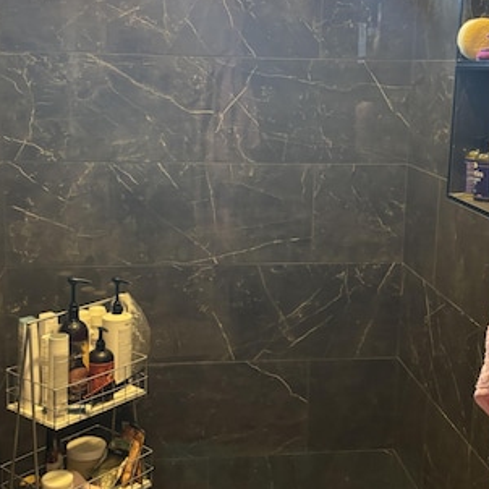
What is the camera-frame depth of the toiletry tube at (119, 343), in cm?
232.2
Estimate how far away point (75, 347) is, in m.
2.293
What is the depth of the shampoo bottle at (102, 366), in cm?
226.2
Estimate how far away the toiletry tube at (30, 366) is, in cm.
220.3
